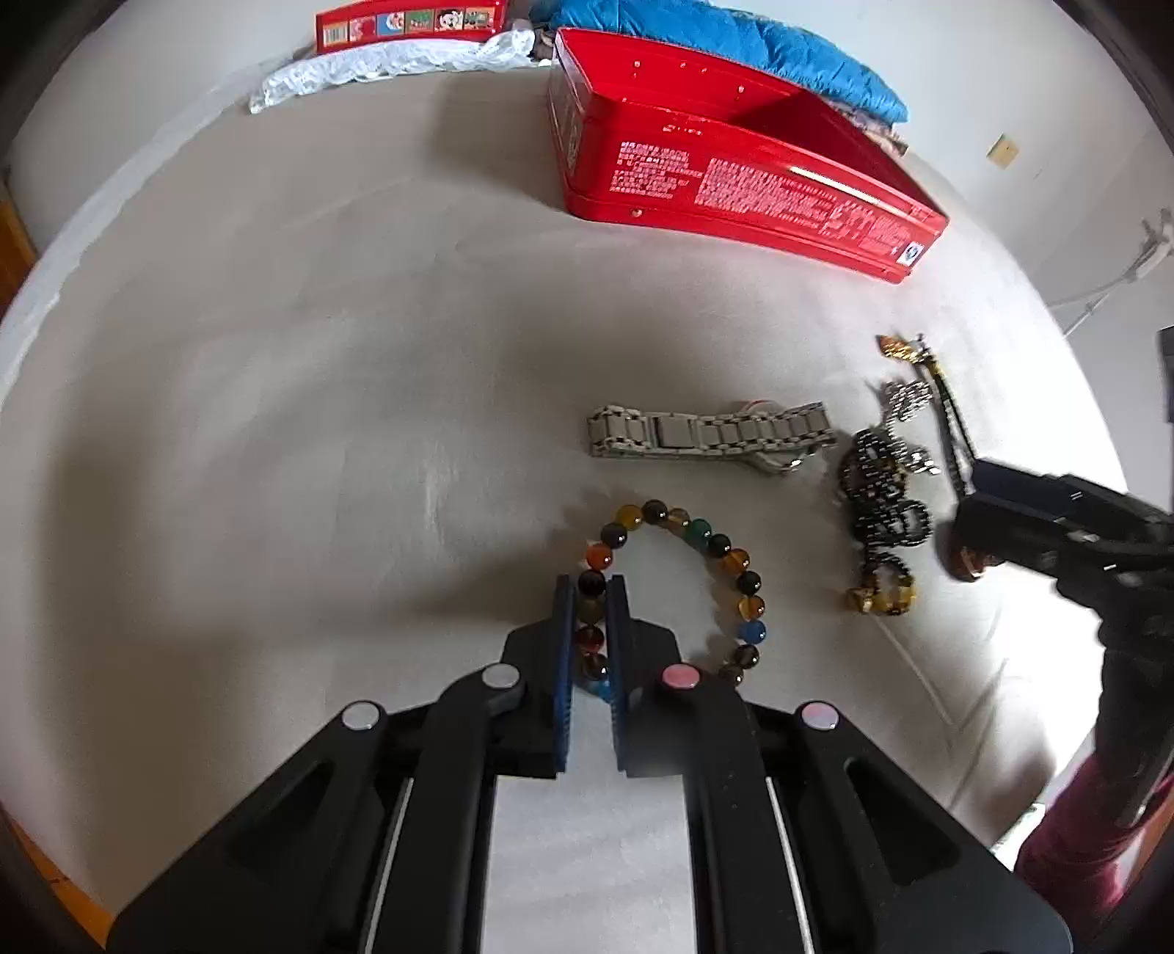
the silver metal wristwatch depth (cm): 15.7
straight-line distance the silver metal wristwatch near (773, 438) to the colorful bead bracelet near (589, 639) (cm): 9.7
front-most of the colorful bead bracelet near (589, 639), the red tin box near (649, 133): colorful bead bracelet
